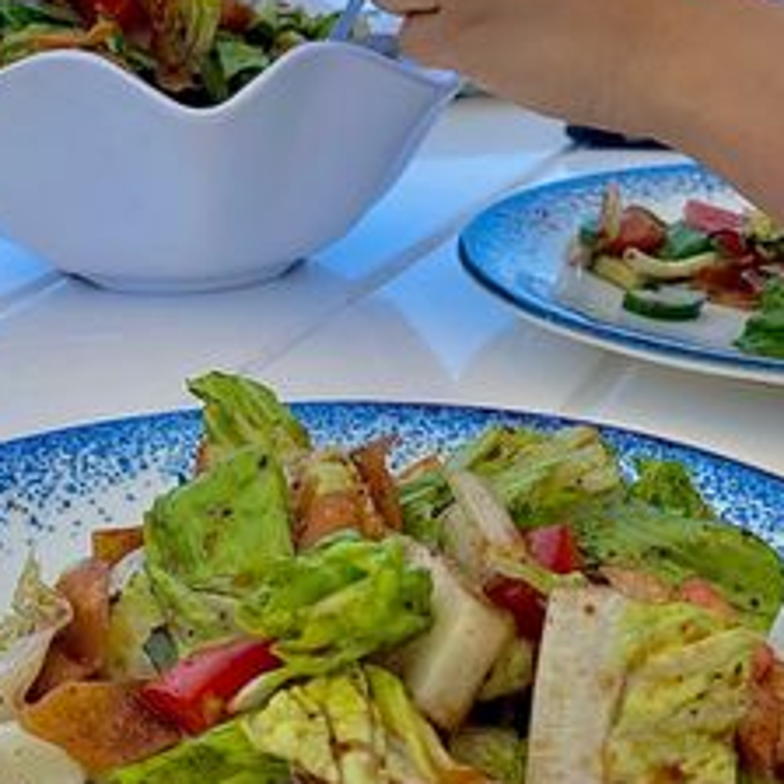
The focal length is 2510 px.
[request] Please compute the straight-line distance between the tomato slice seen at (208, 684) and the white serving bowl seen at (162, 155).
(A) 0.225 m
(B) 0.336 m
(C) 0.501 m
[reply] (B)
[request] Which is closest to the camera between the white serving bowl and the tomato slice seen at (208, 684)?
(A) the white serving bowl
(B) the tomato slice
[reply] (B)
